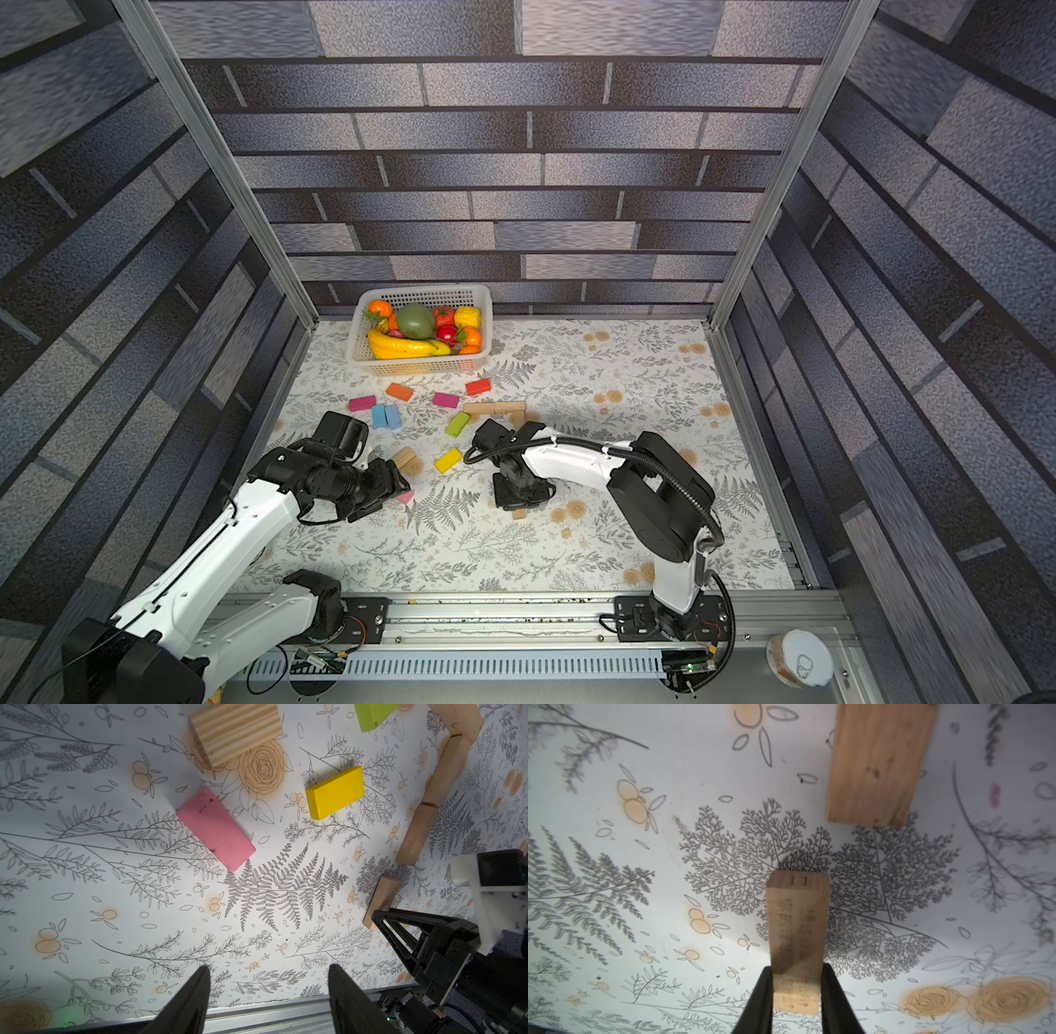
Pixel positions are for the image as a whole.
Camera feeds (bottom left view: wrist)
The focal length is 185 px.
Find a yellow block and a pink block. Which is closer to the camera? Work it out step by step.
Yellow block: at (335, 792), depth ≈ 17.4 cm
Pink block: at (215, 829), depth ≈ 14.0 cm
Compare the depths: 14.0 < 17.4
Answer: pink block
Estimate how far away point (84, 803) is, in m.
0.12
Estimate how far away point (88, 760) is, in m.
0.11
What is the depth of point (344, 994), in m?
0.08
